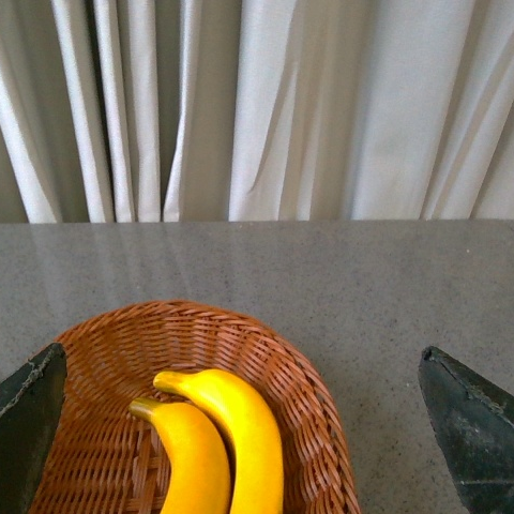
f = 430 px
The axial distance from the jaws to the basket at (283, 365) is 6.6 inches.
You point straight at the basket at (283, 365) after moving 1.9 inches to the right and 6.4 inches down.
